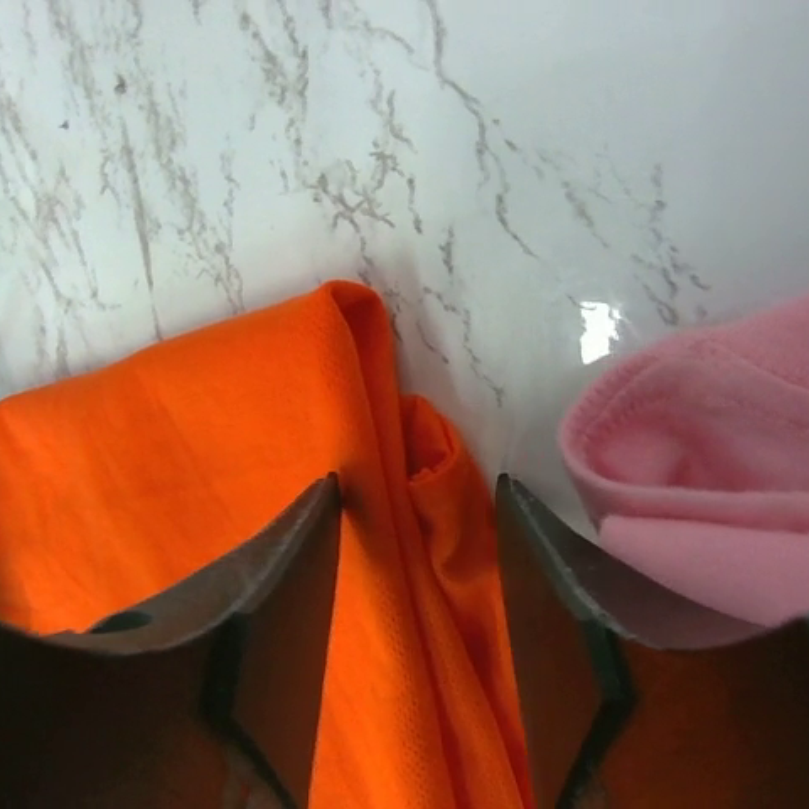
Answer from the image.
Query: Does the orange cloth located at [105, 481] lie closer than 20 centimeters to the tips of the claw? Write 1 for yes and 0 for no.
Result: 1
